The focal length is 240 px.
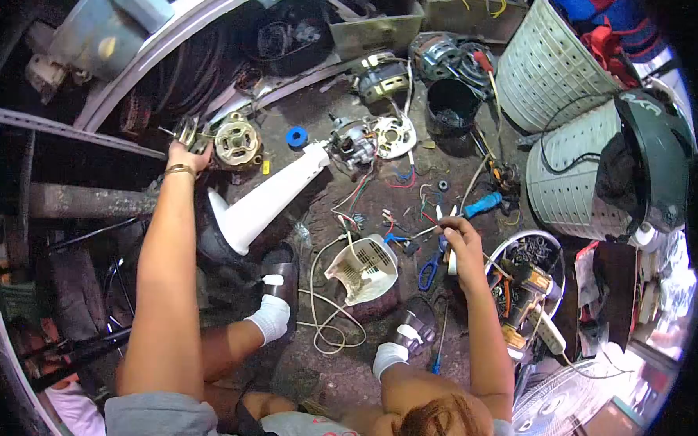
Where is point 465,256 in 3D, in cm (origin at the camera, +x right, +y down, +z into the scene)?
(18.4, 6.1, 34.7)

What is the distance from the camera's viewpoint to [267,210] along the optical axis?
49.3 centimetres

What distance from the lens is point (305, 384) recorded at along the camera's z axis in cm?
59.4

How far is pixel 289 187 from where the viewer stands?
19.62 inches

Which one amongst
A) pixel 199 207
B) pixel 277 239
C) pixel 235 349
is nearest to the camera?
pixel 235 349

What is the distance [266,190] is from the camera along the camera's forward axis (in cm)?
48.9

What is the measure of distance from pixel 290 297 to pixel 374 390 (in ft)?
1.298

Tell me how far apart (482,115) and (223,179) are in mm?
750

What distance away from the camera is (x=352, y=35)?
0.434 meters

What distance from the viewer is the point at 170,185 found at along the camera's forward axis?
0.943 ft

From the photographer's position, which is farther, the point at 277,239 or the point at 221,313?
the point at 277,239

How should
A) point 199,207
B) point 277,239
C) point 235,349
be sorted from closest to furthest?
1. point 235,349
2. point 199,207
3. point 277,239

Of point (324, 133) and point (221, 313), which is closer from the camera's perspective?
point (221, 313)

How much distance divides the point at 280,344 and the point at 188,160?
544 mm

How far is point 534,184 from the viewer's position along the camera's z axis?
0.456 meters

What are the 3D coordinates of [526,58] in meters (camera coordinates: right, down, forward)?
(0.384, -0.332, 0.319)

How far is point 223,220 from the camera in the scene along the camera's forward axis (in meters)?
0.442

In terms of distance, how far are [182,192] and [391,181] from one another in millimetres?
451

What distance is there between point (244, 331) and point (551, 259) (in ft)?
2.418

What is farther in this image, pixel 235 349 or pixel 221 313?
pixel 221 313

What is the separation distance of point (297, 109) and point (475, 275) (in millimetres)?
587

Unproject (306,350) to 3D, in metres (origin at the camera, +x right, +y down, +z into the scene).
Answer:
(-0.117, 0.380, 0.608)

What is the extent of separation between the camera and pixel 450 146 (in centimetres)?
55.8
